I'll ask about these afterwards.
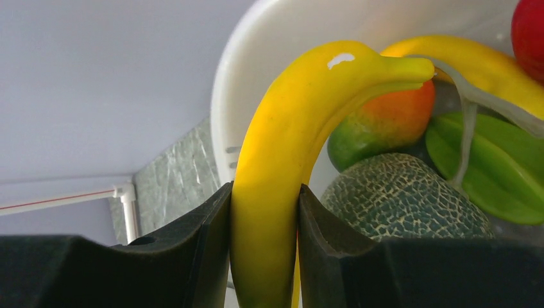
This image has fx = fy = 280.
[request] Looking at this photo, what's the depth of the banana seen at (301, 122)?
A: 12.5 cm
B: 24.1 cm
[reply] A
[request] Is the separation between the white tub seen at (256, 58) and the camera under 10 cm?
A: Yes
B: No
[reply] B
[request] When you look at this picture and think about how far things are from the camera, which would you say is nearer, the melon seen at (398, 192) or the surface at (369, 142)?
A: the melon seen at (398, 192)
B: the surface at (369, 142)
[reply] A
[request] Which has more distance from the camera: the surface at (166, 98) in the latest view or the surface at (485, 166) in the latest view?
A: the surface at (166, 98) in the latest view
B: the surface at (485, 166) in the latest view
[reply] A
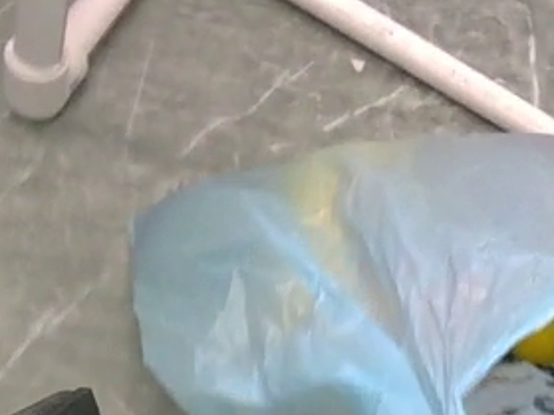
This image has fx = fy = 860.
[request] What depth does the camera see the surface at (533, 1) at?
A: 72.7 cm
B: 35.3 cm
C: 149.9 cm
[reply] A
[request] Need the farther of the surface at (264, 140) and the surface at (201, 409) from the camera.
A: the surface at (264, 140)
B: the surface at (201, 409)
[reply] A
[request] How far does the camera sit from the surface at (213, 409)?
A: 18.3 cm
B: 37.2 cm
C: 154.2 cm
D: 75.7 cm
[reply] B
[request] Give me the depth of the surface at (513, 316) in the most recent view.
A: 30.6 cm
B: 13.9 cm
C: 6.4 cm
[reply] A
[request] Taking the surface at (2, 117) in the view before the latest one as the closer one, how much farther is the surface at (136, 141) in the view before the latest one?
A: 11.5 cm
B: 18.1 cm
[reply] B
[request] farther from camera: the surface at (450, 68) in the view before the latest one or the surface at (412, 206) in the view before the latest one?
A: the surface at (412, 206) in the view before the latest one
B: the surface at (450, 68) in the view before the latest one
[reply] B
